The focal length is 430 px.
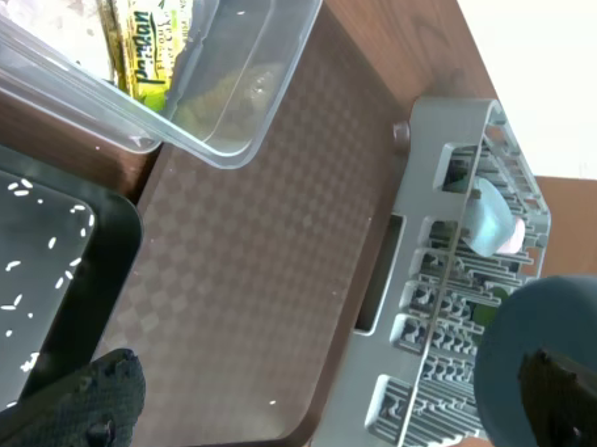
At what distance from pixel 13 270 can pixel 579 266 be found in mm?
1032

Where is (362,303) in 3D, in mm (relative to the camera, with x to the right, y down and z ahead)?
(76, 94, 499)

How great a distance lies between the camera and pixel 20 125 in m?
0.239

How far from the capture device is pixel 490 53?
683 mm

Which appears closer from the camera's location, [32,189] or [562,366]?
[562,366]

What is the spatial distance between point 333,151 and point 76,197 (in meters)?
0.251

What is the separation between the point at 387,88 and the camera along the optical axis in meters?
0.494

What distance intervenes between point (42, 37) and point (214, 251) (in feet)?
0.598

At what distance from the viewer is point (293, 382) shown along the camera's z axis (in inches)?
17.61

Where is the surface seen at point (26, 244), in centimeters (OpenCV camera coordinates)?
(-15.2, 1.2, 24.8)

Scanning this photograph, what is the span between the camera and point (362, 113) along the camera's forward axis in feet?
1.530

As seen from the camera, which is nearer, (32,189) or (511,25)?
(32,189)

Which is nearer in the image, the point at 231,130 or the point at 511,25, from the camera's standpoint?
the point at 231,130

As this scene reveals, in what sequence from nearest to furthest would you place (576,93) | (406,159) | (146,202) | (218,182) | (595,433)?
(595,433) → (146,202) → (218,182) → (406,159) → (576,93)

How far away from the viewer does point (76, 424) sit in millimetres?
75

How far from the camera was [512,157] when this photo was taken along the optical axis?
604 millimetres

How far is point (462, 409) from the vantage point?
0.734 metres

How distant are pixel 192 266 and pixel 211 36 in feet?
0.550

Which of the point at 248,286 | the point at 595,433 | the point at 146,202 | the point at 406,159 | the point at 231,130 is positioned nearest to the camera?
the point at 595,433

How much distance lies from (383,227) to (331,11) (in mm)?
247

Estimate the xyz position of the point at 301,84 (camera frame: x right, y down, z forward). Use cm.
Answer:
(0.3, -12.7, 39.0)

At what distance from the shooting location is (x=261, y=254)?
0.385 metres

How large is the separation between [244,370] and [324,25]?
0.329 meters
